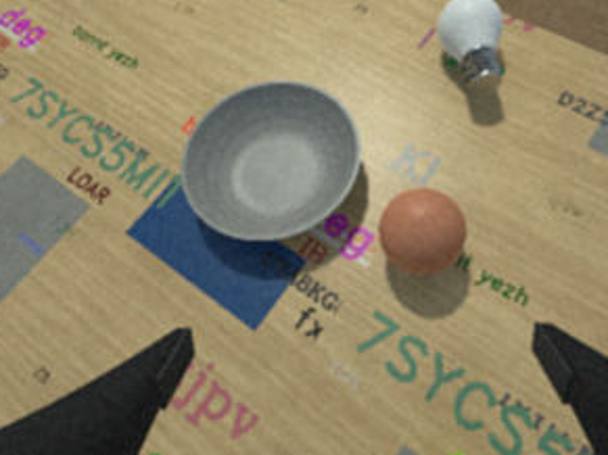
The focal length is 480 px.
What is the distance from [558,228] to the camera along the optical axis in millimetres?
314

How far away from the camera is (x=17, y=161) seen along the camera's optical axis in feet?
1.410

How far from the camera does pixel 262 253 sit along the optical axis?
0.353 m

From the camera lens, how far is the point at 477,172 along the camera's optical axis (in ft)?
1.122

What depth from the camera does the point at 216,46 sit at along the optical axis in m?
0.437

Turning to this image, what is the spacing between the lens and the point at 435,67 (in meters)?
0.384

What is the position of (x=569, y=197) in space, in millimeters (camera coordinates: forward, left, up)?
(321, -189, 22)

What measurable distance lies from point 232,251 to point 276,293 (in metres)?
0.047

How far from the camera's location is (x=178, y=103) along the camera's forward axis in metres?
0.421

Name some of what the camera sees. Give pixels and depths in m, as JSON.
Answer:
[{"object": "bowl", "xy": [270, 159], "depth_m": 0.377}, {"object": "bulb", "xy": [473, 38], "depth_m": 0.339}, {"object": "ball", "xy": [423, 230], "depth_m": 0.277}]

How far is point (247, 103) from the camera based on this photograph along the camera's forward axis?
37.9 centimetres

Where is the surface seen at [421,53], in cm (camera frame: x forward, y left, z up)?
(39.2, -9.9, 14.7)
